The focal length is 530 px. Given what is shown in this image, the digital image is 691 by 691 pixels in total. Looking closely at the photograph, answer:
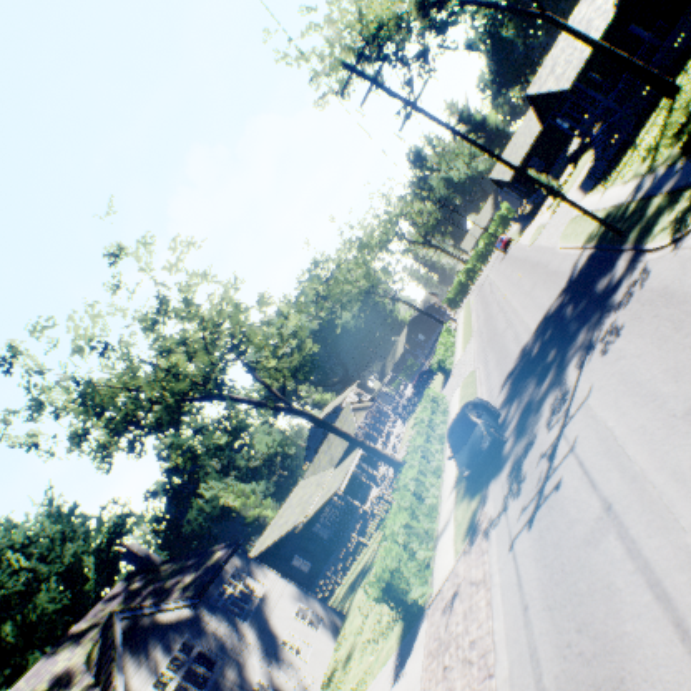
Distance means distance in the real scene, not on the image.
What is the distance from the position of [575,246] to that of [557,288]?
2.77m

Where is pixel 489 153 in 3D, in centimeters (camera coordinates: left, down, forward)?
(-537, -698, 1954)

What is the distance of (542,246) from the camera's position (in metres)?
37.9

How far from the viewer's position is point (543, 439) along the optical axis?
14639mm

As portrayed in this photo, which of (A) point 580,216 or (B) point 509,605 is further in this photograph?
(A) point 580,216

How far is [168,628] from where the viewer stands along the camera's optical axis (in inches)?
891

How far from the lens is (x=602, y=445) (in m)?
11.0

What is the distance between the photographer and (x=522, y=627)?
385 inches

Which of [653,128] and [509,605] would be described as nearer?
[509,605]

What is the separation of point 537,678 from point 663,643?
2868 mm

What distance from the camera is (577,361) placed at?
15.9 meters

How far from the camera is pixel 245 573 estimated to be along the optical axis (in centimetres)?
2744

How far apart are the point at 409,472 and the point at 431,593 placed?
7.41 m

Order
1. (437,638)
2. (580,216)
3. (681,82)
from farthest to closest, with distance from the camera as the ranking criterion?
(580,216), (681,82), (437,638)

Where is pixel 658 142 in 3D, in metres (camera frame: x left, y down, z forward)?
(-13.46, -8.64, 22.13)

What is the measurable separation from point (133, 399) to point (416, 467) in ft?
50.6

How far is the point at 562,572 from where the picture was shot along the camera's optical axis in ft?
31.4

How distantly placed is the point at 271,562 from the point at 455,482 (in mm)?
26244

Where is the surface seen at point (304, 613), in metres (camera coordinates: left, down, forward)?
(2.01, 14.05, 27.24)

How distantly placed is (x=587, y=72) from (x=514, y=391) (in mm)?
33842

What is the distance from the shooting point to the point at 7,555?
166 feet

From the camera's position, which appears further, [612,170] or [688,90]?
[612,170]

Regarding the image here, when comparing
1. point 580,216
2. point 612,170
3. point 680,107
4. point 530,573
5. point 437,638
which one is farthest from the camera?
point 580,216
